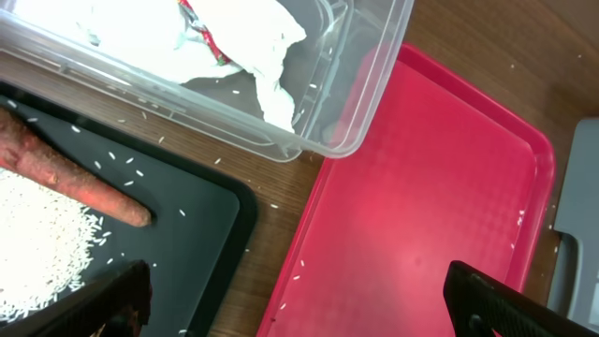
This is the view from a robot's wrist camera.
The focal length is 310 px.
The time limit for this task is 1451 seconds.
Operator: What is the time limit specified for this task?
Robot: 1451 seconds
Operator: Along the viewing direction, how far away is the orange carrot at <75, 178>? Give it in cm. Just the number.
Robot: 21.3
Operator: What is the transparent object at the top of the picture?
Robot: It is a clear plastic bin with some white material inside.
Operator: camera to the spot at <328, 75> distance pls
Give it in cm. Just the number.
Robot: 29.4
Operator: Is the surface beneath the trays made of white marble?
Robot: No, the surface beneath the trays is brown and appears to be wood.
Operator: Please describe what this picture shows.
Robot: The picture shows a wooden surface viewed from above, with several trays and a clear plastic bin on it, white grains scattered about, and dark gripper fingers at the lower edge.
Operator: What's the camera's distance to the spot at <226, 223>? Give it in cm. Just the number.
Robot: 26.8
